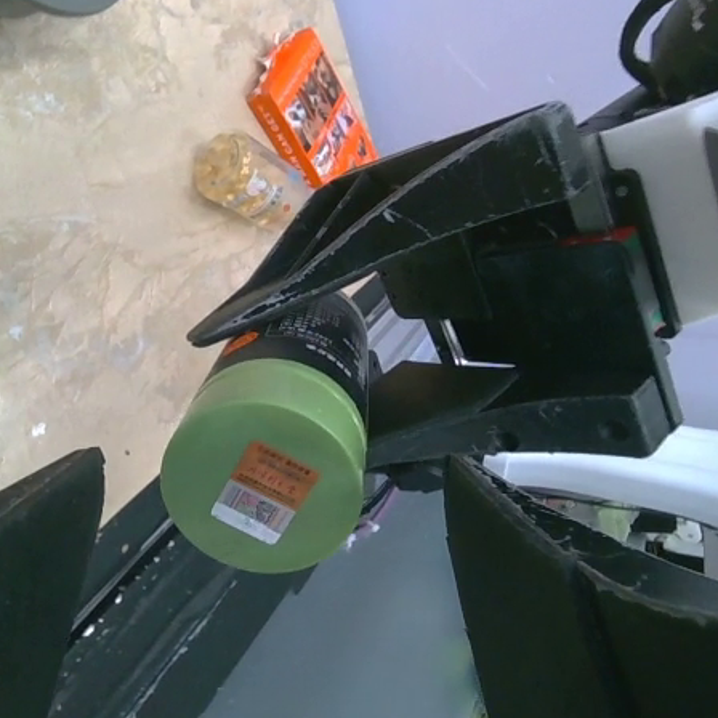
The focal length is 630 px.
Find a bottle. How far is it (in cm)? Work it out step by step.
Pixel: (239, 173)
Edges: (231, 209), (267, 149)
Size in pixels = √((267 - 231)² + (209 - 149)²) = 70 px
True size ≈ 4.9 cm
Distance from the camera = focal length × true size / size in pixels = 630 × 4.9 / 70 = 44.1 cm
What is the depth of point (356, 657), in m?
0.562
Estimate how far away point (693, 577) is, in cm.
7.8
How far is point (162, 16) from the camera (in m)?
0.419
